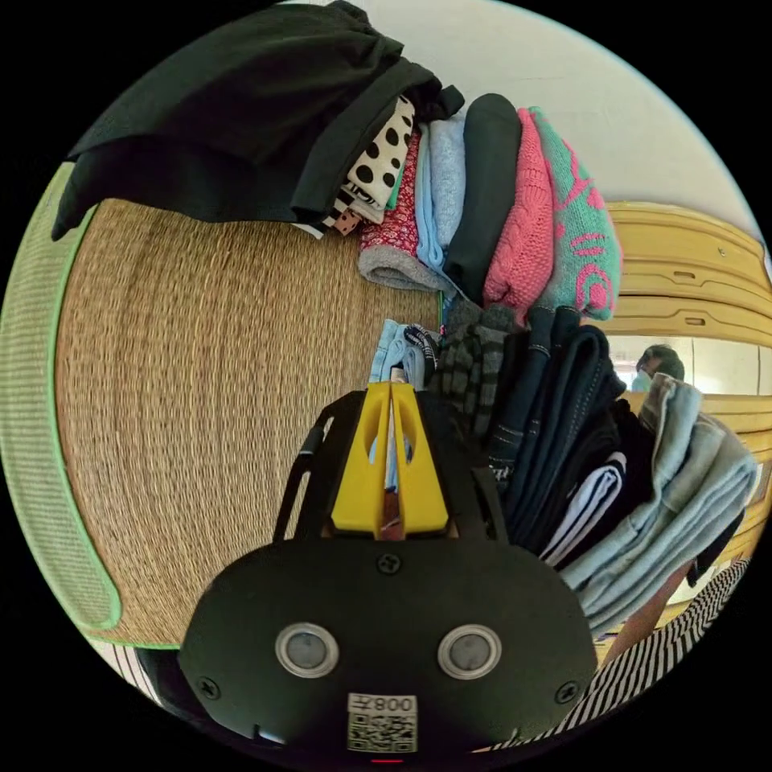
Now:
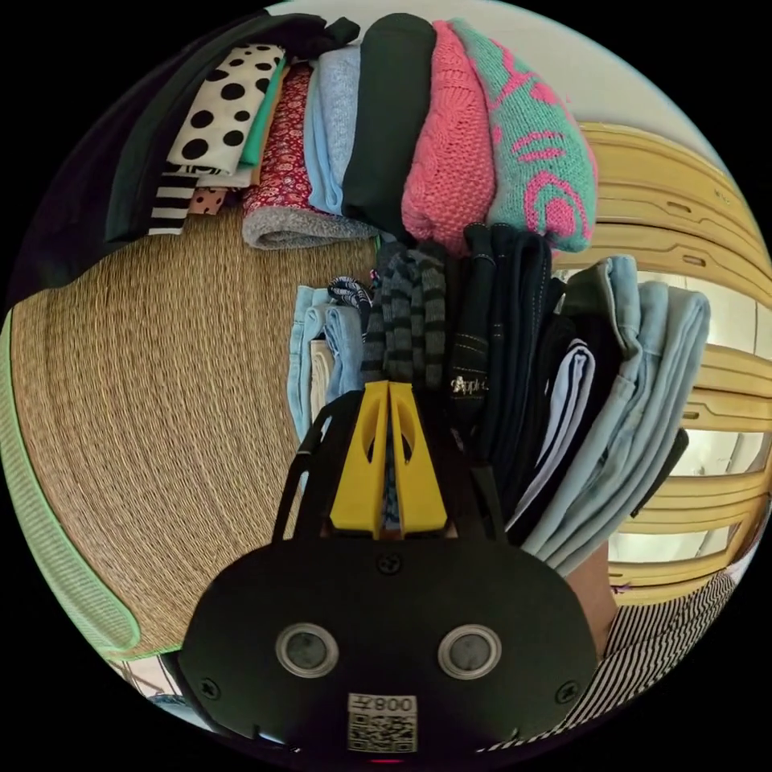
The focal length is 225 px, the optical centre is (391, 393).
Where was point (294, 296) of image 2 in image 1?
[381, 326]
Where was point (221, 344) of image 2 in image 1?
[325, 346]
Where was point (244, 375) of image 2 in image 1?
[337, 380]
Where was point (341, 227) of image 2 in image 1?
[431, 279]
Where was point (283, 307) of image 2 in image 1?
[372, 332]
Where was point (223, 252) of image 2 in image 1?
[339, 270]
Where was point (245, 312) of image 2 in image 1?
[348, 326]
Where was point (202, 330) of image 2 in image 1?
[312, 328]
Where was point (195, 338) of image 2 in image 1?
[304, 333]
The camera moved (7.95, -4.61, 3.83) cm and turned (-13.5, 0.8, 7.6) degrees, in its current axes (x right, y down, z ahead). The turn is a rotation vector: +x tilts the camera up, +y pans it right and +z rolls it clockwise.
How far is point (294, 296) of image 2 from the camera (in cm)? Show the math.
In image 1: (381, 326)
Lens distortion: too large to triangulate
Estimated depth ≈ 23.2 cm
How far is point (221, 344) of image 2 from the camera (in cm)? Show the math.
In image 1: (325, 346)
Lens distortion: too large to triangulate
Estimated depth ≈ 17.8 cm
